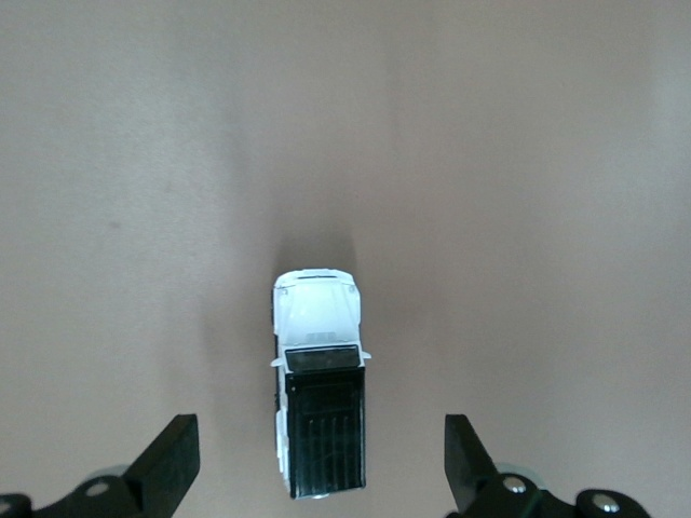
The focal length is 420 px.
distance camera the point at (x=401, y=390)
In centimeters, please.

28.1

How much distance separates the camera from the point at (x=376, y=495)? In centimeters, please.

28.3

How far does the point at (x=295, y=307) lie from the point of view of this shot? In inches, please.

8.9

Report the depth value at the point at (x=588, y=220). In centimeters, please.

30.2

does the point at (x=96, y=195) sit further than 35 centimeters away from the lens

no

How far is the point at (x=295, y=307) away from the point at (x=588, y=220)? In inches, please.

8.8

